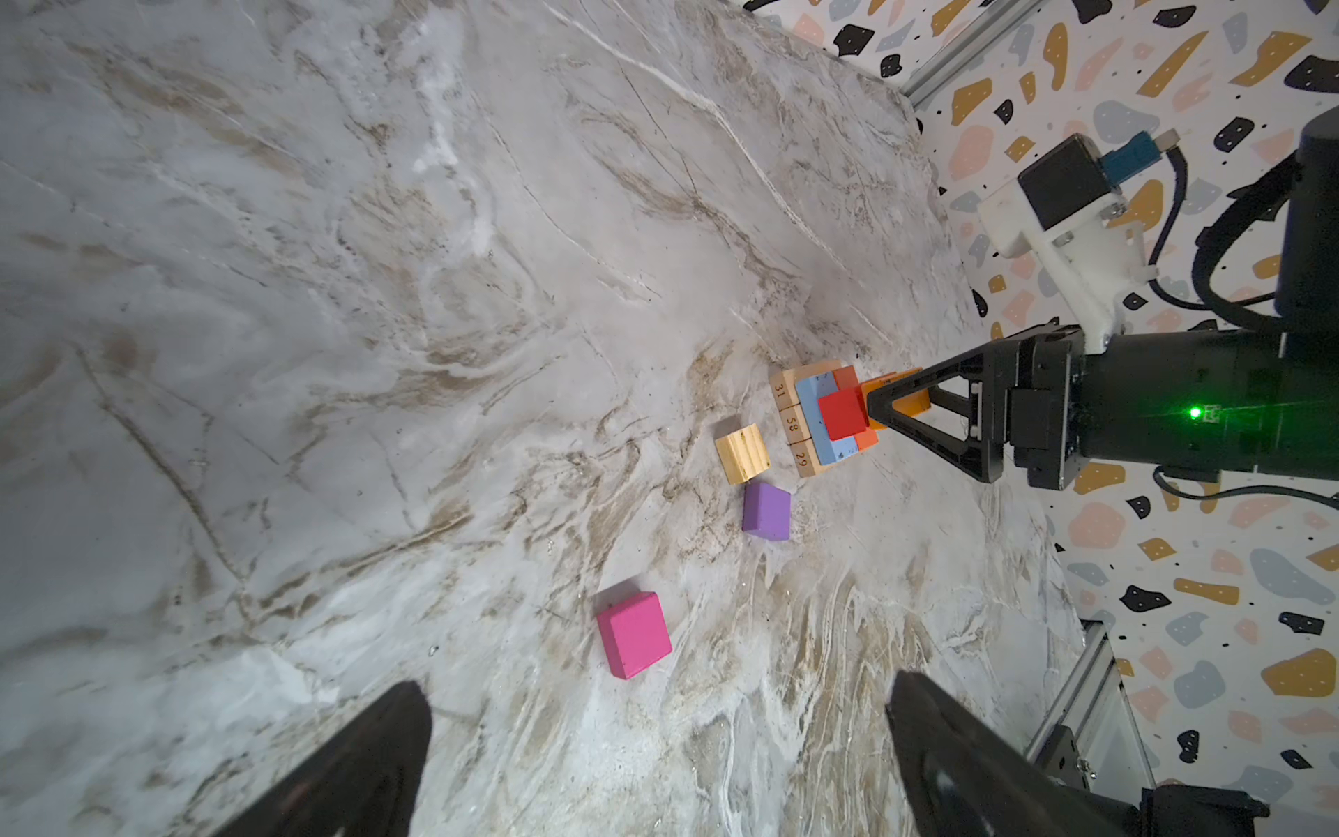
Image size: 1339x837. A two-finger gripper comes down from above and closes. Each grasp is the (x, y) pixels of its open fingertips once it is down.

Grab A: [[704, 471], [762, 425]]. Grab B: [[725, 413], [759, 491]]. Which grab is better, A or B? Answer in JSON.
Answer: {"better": "A", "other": "blocked"}

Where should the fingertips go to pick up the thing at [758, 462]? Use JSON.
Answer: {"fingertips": [[718, 425], [736, 494]]}

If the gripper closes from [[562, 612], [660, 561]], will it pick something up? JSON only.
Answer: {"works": false, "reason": "slips"}

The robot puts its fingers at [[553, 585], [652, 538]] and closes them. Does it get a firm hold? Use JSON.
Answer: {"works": false, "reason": "misses"}

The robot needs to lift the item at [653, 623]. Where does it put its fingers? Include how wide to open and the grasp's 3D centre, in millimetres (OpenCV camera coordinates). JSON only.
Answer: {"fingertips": [[587, 658], [669, 609]], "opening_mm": 53, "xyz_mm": [-18, 95, 249]}

